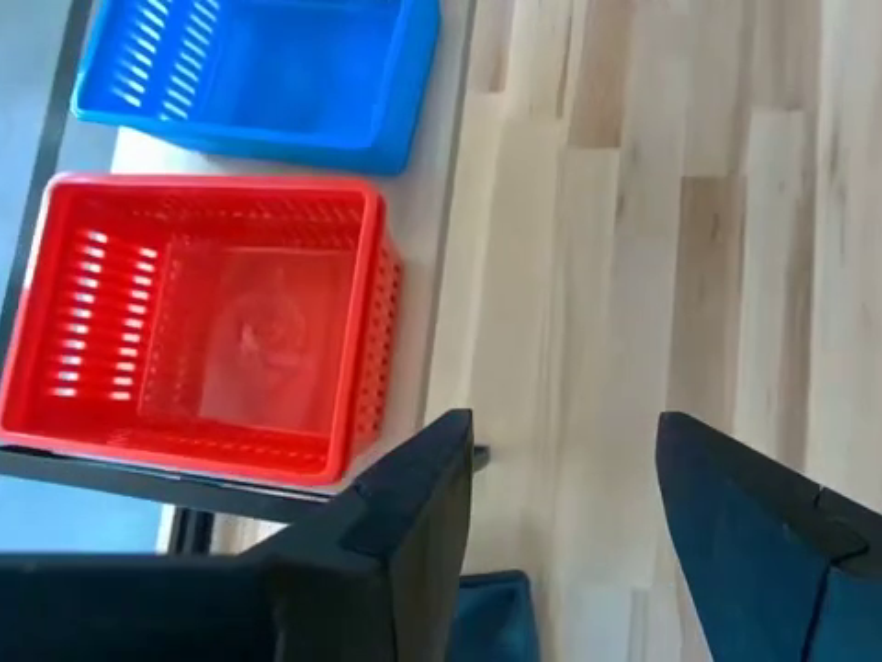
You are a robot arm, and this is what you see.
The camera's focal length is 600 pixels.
From the lens, the blue basket seen at (258,79) is about 0.321 metres away.
Measured from the camera, the red basket seen at (201,350) is 0.295 metres away.
The vector from the red basket seen at (201,350) to the blue basket seen at (258,79) has a length of 0.150 metres.
The red basket seen at (201,350) measures 0.155 metres across.
